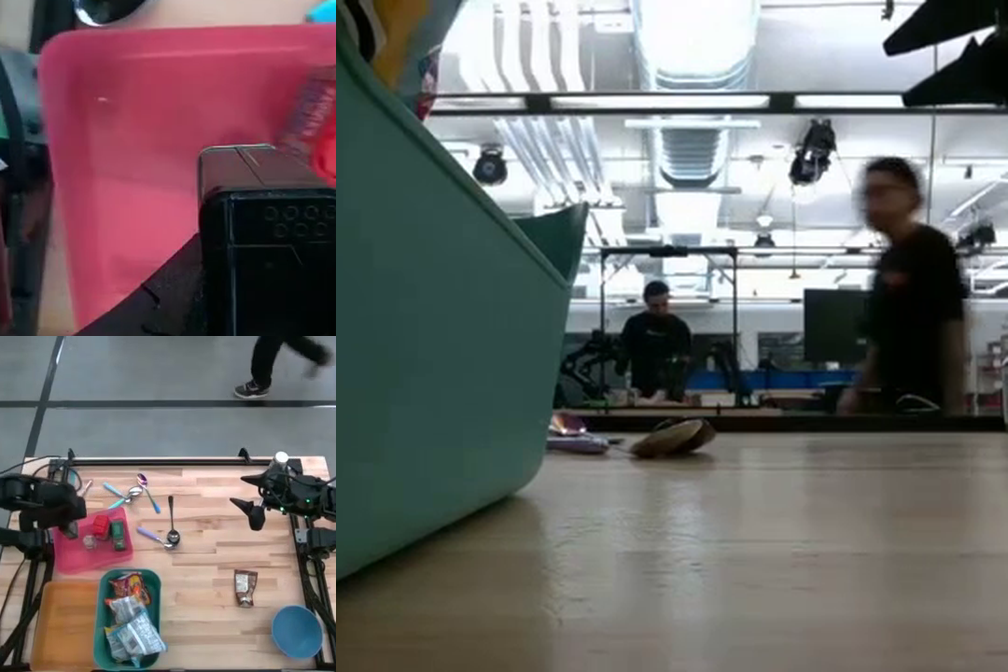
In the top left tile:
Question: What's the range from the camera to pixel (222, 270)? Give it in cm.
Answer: 8.2 centimetres

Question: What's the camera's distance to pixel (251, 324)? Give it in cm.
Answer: 8.3 centimetres

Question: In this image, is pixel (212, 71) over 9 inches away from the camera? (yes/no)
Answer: yes

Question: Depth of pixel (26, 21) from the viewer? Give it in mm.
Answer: 269 millimetres

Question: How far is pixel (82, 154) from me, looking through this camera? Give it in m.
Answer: 0.284 metres

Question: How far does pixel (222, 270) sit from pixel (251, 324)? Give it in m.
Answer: 0.013 metres

